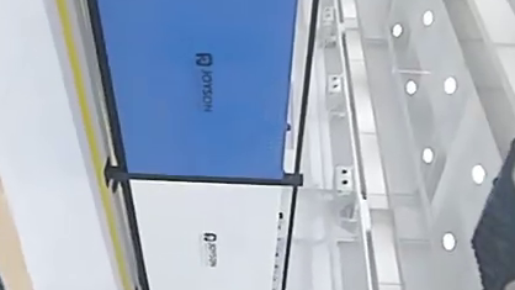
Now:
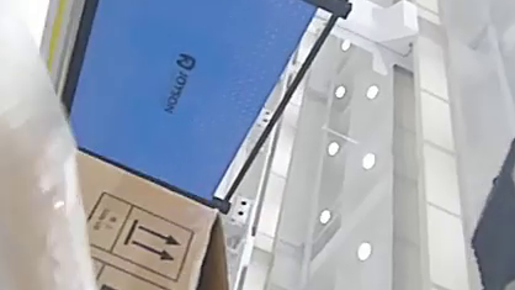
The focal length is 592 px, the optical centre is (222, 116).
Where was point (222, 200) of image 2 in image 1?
[298, 176]
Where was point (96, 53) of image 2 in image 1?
[123, 82]
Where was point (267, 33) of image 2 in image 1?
[267, 3]
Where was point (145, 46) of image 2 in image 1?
[163, 58]
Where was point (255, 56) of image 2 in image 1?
[265, 27]
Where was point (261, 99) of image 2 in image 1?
[287, 69]
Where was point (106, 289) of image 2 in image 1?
out of view
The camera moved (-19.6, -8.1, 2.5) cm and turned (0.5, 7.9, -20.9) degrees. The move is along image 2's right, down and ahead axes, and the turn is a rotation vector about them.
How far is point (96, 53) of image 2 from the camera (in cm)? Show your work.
Same point in image 1: (123, 82)
Lens distortion: small
Without the rotation = (123, 82) rotated by (-0.5, -7.9, 20.9) degrees = (57, 37)
Parallax in x = 57 − 96 = -39 px
Pixels from centre = 57 − 222 = -165 px
Depth = (focal length × move right − pixels from centre × move ahead) / parallax = (592 × (-19.6) − (-165) × 2.5) / (-39) = (-11603.2 − (-412.5)) / (-39) = -11190.7 / (-39) = 286.9 cm
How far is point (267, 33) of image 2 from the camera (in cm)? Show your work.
Same point in image 1: (267, 3)
Lens distortion: small
Without the rotation = (267, 3) rotated by (-0.5, -7.9, 20.9) degrees = (223, 17)
Parallax in x = 223 − 267 = -44 px
Pixels from centre = 223 − 222 = 1 px
Depth = (focal length × move right − pixels from centre × move ahead) / parallax = (592 × (-19.6) − 1 × 2.5) / (-44) = (-11603.2 − 2.5) / (-44) = -11605.7 / (-44) = 263.8 cm
